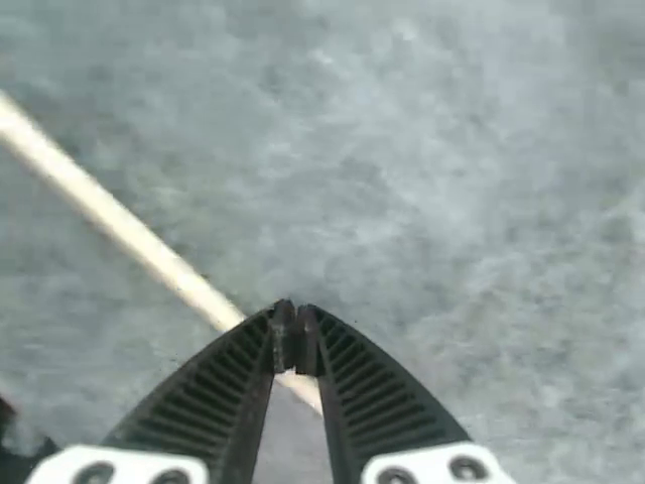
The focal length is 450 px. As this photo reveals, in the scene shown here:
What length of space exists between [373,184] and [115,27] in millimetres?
65

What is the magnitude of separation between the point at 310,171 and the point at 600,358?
0.098 m

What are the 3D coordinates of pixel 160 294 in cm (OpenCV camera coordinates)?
(-4.6, 1.4, 12.2)

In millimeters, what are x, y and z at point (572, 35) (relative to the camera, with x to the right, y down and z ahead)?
(51, -44, 96)

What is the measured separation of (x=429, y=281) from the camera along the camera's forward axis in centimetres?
12.0

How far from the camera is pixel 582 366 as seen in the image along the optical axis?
0.429 ft

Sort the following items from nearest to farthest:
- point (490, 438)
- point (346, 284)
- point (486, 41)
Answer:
point (486, 41) → point (346, 284) → point (490, 438)

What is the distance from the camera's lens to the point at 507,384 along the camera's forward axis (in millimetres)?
133

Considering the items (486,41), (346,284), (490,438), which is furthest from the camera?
(490,438)

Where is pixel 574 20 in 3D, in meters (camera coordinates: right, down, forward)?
(0.051, -0.046, 0.095)

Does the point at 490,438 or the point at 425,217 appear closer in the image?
the point at 425,217

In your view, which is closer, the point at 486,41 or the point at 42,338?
the point at 486,41

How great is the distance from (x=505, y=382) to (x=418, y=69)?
0.091m

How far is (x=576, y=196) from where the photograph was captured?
11.0 centimetres

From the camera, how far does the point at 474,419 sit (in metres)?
0.138

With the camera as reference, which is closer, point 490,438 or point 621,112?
point 621,112

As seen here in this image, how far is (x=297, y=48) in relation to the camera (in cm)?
9.7

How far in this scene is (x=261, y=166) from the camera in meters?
0.107

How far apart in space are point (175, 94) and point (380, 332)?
0.079 metres

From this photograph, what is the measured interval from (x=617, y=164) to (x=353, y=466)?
90 millimetres

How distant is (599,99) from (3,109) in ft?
0.438

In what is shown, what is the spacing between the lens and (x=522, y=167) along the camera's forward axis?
0.353ft

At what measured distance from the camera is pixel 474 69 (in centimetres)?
9.9
